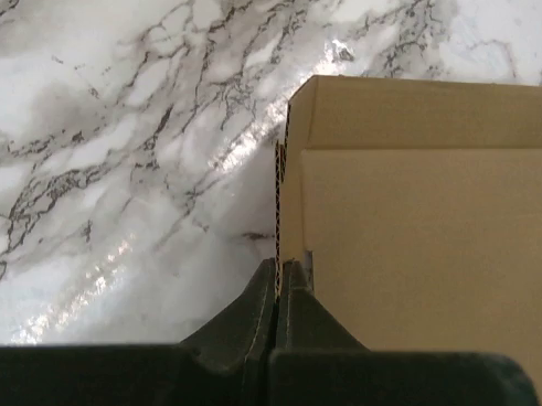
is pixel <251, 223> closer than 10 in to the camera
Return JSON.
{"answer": true}
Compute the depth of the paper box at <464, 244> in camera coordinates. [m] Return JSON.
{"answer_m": 0.189}
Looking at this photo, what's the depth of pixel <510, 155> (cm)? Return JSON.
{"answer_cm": 19.5}
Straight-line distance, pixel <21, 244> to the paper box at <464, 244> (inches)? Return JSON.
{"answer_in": 7.1}
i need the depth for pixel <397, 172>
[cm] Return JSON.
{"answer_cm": 18.6}
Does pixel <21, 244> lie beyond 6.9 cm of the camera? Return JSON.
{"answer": true}
